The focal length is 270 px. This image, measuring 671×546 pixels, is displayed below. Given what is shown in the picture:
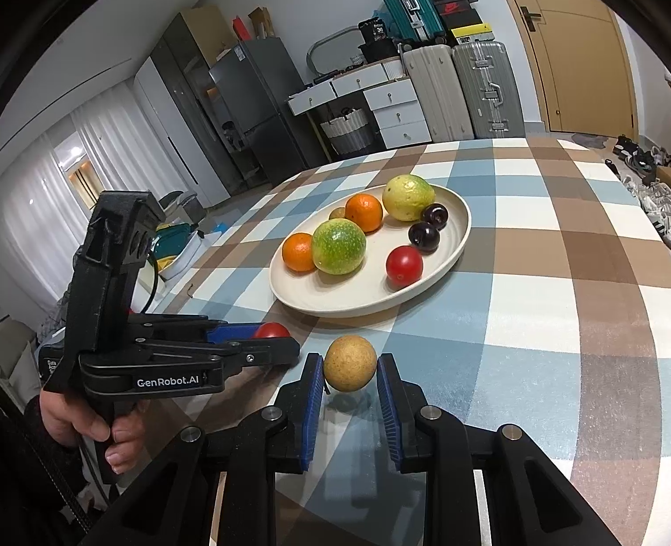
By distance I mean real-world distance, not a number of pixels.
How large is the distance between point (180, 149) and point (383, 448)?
3.79 metres

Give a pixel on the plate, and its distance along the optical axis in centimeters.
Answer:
(336,299), 22.9 centimeters

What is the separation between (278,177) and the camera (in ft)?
8.10

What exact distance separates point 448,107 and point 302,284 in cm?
172.0

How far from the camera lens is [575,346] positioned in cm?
11.1

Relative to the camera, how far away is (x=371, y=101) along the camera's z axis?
5.247 ft

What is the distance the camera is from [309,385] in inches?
3.63

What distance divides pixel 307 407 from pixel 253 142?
264.0 centimetres

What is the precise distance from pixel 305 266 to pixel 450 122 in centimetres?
172.4

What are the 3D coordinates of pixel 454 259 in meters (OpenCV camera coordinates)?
(0.082, -0.010, 0.175)

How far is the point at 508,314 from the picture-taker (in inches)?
5.96

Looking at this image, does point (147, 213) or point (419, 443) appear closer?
point (419, 443)

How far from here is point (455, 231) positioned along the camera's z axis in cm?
22.6

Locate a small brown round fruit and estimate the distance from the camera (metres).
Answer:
(350, 363), 0.114 metres

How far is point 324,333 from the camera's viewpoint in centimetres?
20.9

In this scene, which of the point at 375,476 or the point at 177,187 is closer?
the point at 375,476

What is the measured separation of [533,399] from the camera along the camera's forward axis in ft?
0.34

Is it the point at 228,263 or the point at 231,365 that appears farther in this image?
the point at 228,263

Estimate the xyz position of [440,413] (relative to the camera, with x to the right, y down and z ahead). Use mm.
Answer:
(32, 42, 70)
